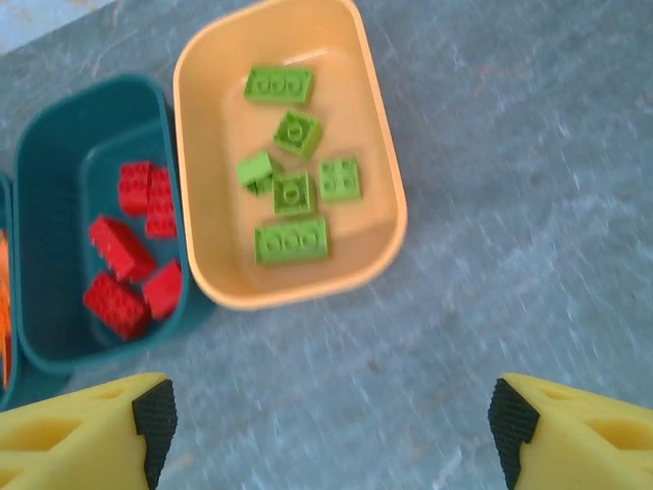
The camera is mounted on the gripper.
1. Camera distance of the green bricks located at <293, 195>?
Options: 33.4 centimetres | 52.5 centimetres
33.4 centimetres
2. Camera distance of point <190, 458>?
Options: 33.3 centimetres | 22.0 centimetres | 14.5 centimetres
33.3 centimetres
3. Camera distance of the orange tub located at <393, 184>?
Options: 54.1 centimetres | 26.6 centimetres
26.6 centimetres
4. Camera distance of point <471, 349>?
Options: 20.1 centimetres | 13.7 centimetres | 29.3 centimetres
29.3 centimetres
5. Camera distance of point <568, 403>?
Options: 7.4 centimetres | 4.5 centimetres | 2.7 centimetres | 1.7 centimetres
7.4 centimetres
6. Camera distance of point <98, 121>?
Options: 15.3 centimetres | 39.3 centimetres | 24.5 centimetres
39.3 centimetres
